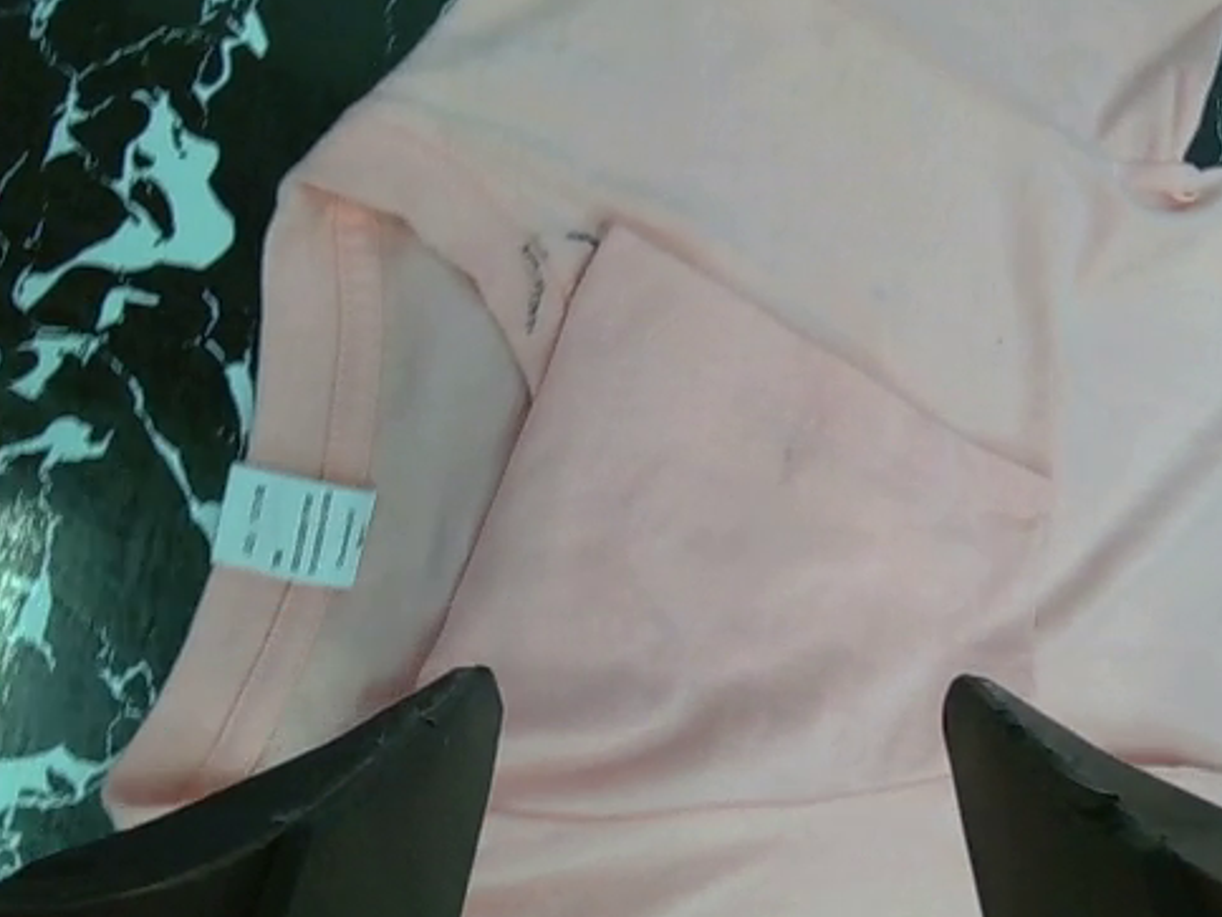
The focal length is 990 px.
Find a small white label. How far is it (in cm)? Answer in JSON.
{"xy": [294, 521], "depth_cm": 24.4}
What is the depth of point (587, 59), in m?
0.27
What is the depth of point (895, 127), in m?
0.32
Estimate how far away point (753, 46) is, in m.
0.29
